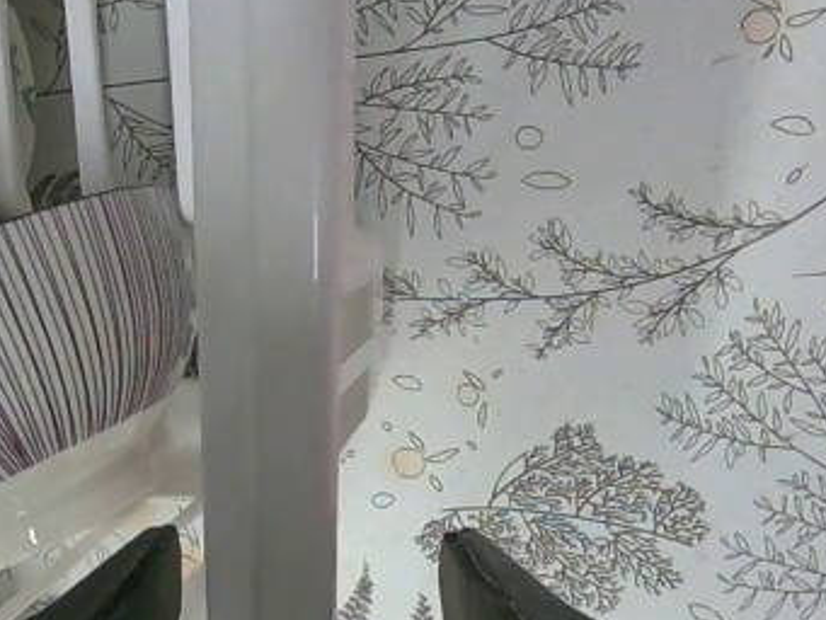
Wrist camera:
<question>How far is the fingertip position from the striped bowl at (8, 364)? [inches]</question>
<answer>2.6 inches</answer>
